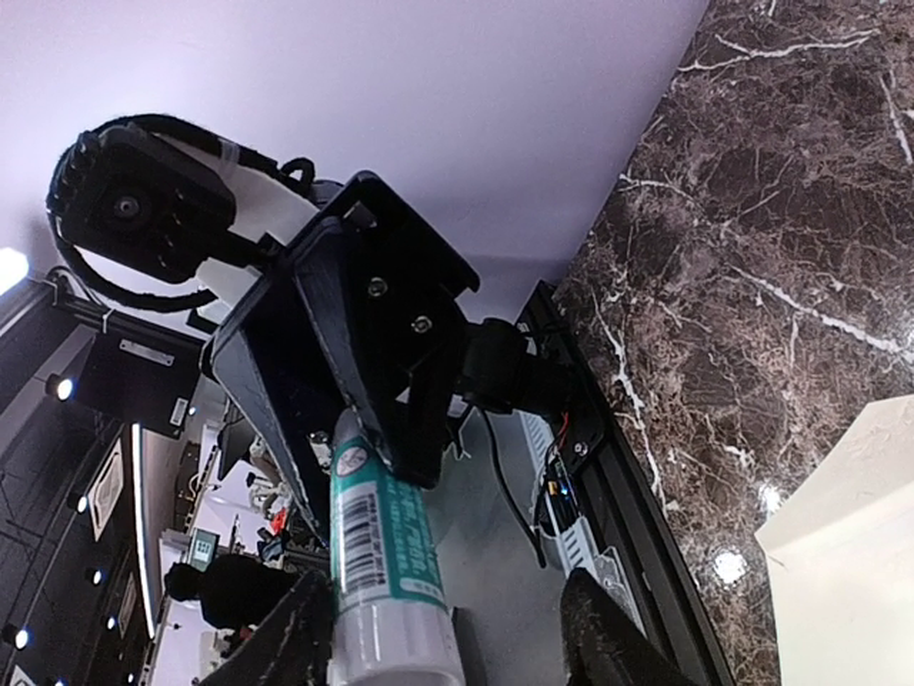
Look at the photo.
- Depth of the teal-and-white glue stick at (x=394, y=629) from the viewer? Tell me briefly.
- Around 7.3cm.
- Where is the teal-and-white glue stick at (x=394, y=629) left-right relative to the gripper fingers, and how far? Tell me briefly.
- Maybe 0.9cm left.
